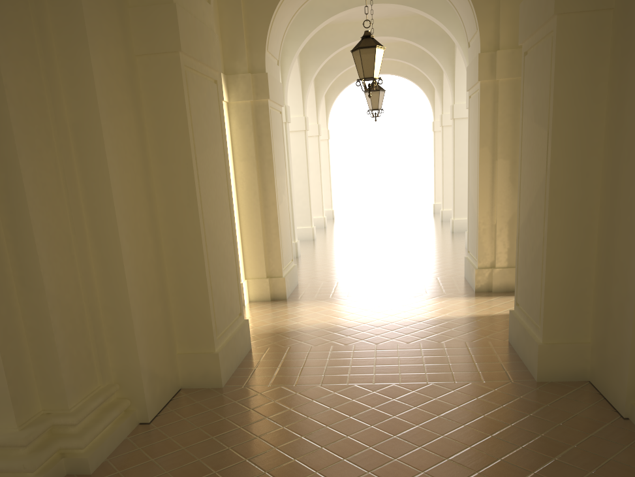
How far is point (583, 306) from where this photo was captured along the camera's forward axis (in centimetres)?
591

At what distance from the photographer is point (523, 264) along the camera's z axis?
6902 millimetres

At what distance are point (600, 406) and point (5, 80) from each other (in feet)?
19.0

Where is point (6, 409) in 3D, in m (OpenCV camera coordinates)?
(-2.52, 1.37, 4.47)

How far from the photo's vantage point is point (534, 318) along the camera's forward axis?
20.8 ft

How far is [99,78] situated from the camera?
529 cm

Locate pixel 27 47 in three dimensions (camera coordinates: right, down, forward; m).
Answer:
(-2.31, -1.50, 4.85)

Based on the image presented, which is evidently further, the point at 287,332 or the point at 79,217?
the point at 287,332

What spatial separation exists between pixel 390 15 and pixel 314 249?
289 inches

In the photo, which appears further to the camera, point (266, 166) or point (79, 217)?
point (266, 166)

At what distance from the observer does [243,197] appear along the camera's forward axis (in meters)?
10.7

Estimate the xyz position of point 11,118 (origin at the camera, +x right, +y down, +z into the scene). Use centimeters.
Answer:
(-232, -89, 452)

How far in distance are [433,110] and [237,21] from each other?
17.4 meters

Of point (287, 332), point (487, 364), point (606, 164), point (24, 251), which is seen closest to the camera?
point (24, 251)

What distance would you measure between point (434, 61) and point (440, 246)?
29.8 ft

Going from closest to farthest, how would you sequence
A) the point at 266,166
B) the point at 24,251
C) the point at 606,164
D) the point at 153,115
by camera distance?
the point at 24,251, the point at 606,164, the point at 153,115, the point at 266,166

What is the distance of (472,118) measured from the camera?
11005mm

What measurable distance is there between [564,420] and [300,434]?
7.99 feet

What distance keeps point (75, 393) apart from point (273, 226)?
6.21 m

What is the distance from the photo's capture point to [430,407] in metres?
5.53

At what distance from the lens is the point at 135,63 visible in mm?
6088

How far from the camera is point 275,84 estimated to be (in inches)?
436

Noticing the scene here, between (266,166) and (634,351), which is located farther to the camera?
(266,166)
